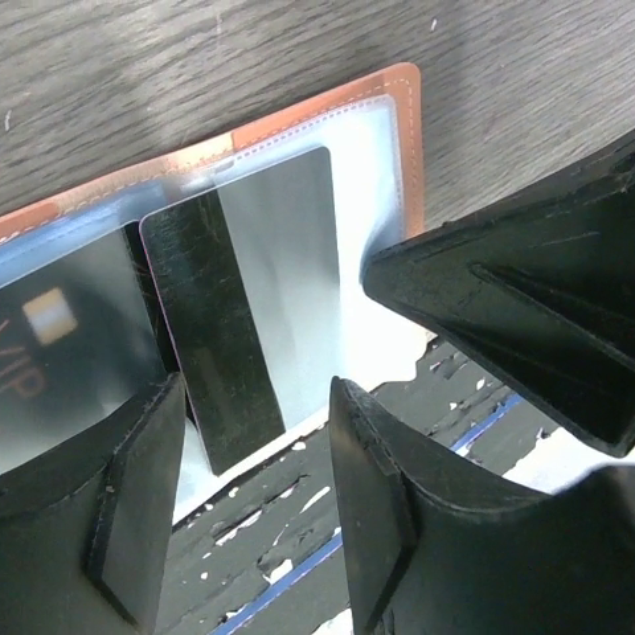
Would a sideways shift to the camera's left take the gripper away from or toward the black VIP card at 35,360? Toward
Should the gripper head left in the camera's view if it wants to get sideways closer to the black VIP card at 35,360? Yes
